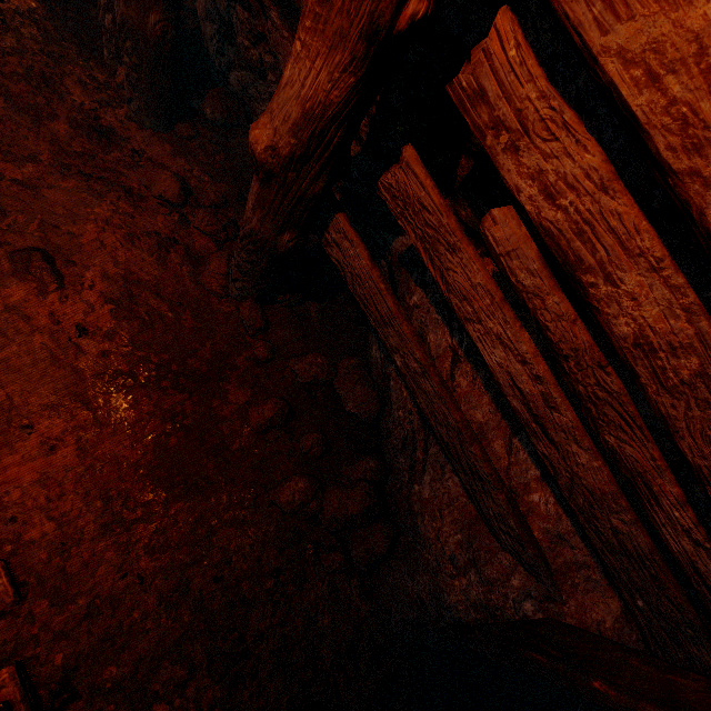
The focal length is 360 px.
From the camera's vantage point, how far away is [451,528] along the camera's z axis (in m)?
2.14

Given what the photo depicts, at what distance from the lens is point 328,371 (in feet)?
8.54

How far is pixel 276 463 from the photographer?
2.33 metres

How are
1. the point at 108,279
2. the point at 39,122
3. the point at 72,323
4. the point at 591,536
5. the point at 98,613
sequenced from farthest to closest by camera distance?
the point at 39,122
the point at 108,279
the point at 72,323
the point at 98,613
the point at 591,536

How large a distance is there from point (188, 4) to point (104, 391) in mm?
3674

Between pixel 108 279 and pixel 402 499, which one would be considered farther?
pixel 402 499

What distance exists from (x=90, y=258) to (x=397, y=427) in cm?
228

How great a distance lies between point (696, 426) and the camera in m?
1.07

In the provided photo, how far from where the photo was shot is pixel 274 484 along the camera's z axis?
87.9 inches

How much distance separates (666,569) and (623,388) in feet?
2.42

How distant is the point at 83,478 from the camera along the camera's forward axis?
5.82 feet

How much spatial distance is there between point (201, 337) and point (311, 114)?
5.00 feet

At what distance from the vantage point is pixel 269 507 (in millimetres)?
2236

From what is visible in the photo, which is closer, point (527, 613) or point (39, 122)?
point (527, 613)

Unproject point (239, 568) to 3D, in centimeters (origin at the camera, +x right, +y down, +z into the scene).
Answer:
(-67, 123, 205)

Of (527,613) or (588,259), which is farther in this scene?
(527,613)

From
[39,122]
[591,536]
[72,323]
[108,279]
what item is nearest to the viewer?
[591,536]

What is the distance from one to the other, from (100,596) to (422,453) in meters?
1.92

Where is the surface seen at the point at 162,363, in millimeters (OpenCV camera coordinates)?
(-1146, 50, 2113)

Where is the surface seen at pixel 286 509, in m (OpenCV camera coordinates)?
(-0.42, 0.94, 2.17)

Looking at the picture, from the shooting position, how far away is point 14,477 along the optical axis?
5.47 ft

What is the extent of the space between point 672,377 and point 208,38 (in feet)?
13.6

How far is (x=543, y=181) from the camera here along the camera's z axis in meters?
1.12
